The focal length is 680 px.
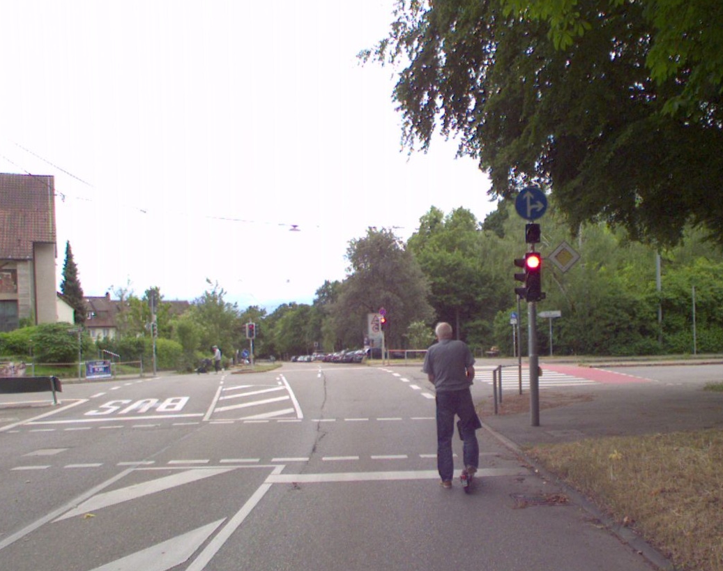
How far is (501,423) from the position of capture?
496 inches

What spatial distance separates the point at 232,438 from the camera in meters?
11.6

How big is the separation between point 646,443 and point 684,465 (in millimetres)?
1295

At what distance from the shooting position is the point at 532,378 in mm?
25618

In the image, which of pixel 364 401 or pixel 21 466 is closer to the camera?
pixel 21 466

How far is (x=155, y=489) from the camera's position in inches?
294

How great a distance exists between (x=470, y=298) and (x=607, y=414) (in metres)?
49.0

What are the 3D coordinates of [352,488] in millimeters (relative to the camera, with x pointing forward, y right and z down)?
(7354, -85, 2237)

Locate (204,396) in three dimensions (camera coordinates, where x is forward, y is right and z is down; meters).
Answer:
(20.97, -4.81, 3.42)

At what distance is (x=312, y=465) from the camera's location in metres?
8.70

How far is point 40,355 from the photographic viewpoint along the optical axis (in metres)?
37.1

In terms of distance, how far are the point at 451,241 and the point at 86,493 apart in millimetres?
66936

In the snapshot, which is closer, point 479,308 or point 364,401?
point 364,401

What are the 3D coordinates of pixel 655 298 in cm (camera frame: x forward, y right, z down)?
(4144, 1840, 87)

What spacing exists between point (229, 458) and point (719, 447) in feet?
20.5

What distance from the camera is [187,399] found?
20294mm

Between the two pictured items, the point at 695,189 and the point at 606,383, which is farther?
the point at 606,383

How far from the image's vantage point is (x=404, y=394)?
19.8m

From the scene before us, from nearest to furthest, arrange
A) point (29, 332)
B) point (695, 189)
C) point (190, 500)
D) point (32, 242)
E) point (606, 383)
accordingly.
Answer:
point (190, 500), point (695, 189), point (606, 383), point (29, 332), point (32, 242)

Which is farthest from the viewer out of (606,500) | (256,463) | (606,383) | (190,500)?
(606,383)

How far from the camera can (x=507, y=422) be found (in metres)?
12.6

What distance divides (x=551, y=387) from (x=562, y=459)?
14421mm

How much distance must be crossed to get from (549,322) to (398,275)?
1288 cm
